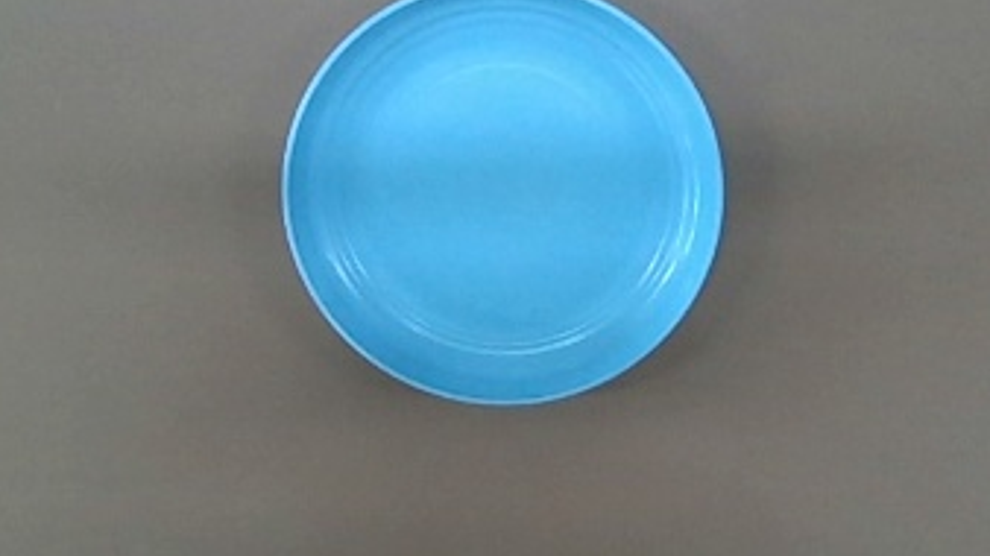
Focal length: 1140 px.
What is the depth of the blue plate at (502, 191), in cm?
50.8
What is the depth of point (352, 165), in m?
0.519
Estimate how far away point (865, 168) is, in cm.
52.6
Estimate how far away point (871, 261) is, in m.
0.538
